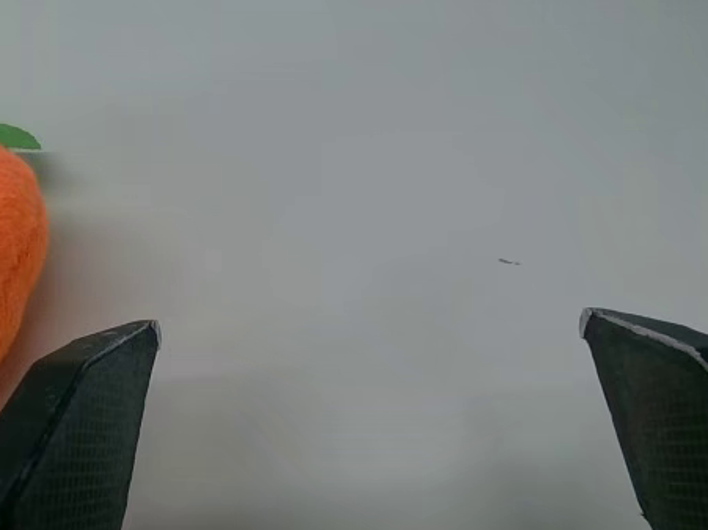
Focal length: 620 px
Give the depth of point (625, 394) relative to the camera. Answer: I'd estimate 9.3 centimeters.
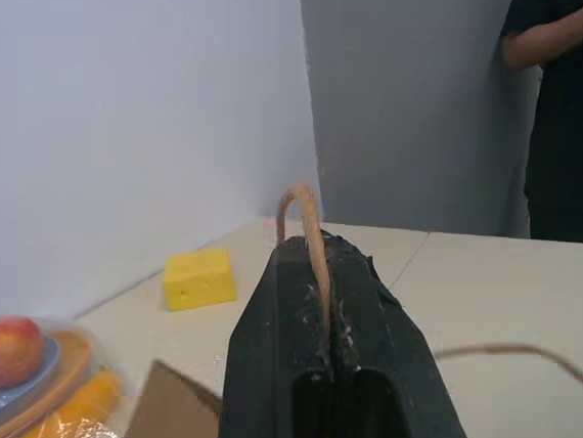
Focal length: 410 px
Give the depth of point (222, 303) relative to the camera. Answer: I'd estimate 57.5 centimeters.
